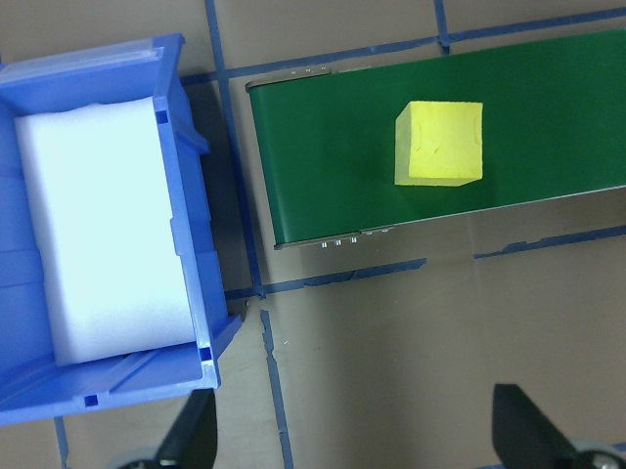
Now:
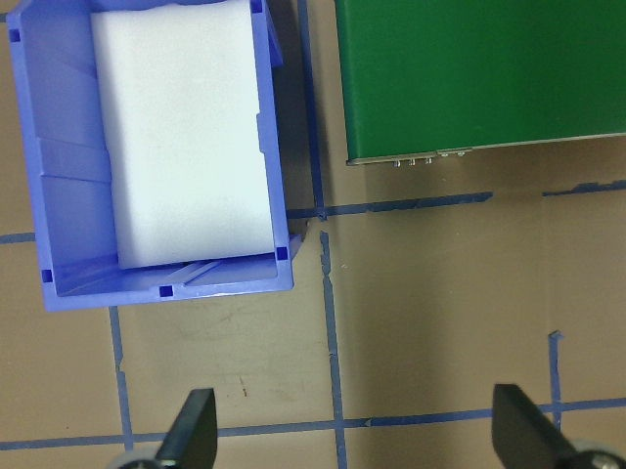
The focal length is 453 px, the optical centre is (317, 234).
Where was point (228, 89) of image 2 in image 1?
[155, 181]
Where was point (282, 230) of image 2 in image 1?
[203, 330]
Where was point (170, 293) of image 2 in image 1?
[95, 402]
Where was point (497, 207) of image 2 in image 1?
[431, 273]
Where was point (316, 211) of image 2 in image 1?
[254, 290]
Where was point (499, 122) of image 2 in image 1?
[417, 199]
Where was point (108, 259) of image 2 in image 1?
[42, 359]
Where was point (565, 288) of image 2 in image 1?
[506, 347]
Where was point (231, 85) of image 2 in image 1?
[157, 177]
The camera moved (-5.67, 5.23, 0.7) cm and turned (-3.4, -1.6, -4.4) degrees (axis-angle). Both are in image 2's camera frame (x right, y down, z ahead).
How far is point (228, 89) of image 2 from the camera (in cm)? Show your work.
Match in image 1: (155, 181)
Lens distortion: small
With the camera's turn undone = (155, 181) rotated by (3.4, 1.6, 4.4) degrees = (173, 142)
Parallax in x = 173 − 228 = -55 px
Pixels from centre = 173 − 317 = -144 px
Depth = (focal length × move right − pixels from centre × move ahead) ÷ parallax = (453 × (-5.67) − (-144) × 0.7) ÷ (-55) = (-2568.51 − (-100.8)) ÷ (-55) = -2467.71 ÷ (-55) = 44.9 cm
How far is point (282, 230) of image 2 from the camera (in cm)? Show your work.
Match in image 1: (203, 330)
Lens distortion: small
With the camera's turn undone = (203, 330) rotated by (3.4, 1.6, 4.4) degrees = (212, 293)
Parallax in x = 212 − 282 = -70 px
Pixels from centre = 212 − 317 = -105 px
Depth = (focal length × move right − pixels from centre × move ahead) ÷ parallax = (453 × (-5.67) − (-105) × 0.7) ÷ (-70) = (-2568.51 − (-73.5)) ÷ (-70) = -2495.01 ÷ (-70) = 35.6 cm
